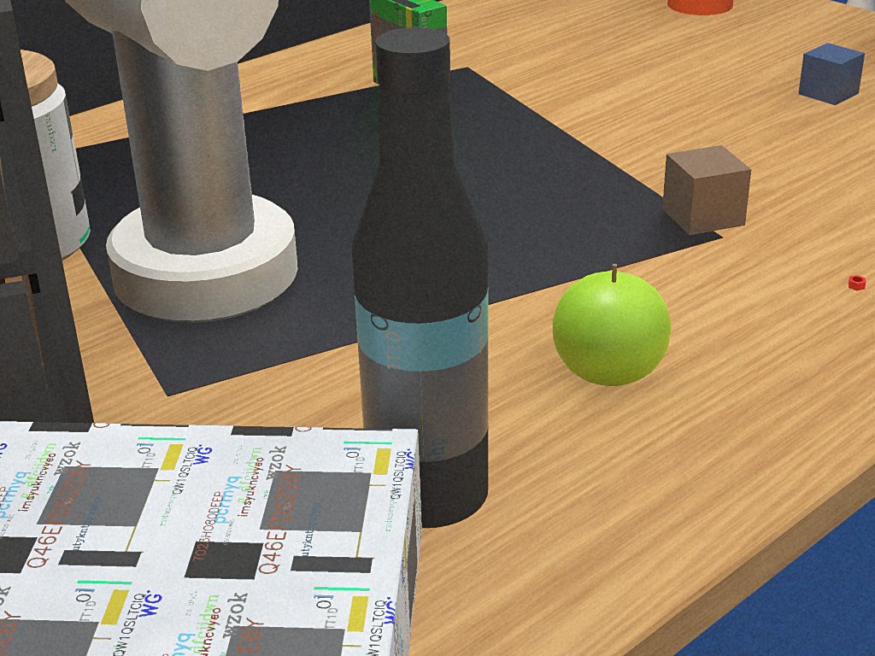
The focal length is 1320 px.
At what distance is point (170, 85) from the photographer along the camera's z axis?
73.4 cm

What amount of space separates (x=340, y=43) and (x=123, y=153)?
10.86 inches

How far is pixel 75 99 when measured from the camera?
1298 millimetres

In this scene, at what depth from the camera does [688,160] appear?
87.4 cm

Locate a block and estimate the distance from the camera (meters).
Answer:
[706, 190], 0.857 meters

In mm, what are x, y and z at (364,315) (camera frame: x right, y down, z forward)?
(-32, -5, 582)

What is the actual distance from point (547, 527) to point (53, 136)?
16.04 inches

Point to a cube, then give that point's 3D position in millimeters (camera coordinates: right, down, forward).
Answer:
(830, 73), at (311, -201, 1043)

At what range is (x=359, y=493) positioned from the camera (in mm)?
555

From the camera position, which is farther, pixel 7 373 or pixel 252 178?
pixel 252 178

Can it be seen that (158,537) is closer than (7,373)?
Yes

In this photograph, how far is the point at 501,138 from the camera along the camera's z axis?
1.010m

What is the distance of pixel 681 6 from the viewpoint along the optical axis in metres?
1.246

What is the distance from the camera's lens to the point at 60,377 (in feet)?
2.136

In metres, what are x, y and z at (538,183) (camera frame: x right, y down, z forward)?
(0.072, -0.103, 0.943)

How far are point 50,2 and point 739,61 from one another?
0.637 metres

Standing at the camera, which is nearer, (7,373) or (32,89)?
(7,373)

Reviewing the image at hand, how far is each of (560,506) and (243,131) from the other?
30.3 cm

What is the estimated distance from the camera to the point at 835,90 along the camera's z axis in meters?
1.046
